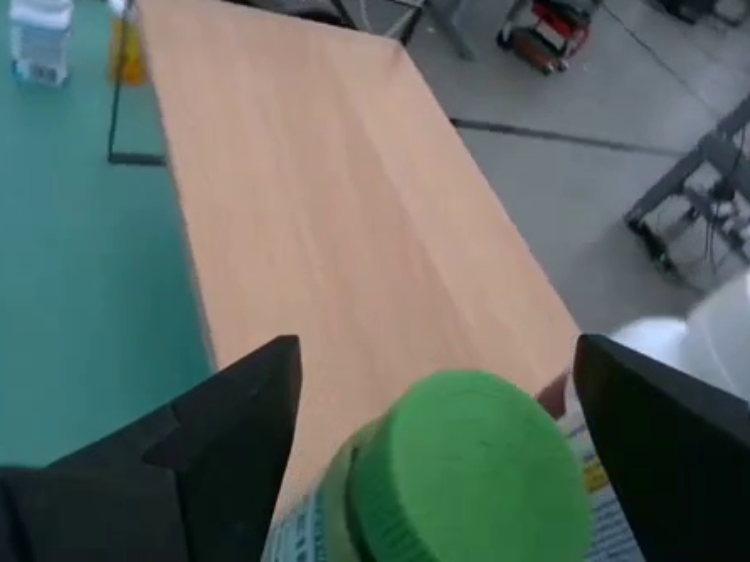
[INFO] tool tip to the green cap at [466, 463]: 2 cm
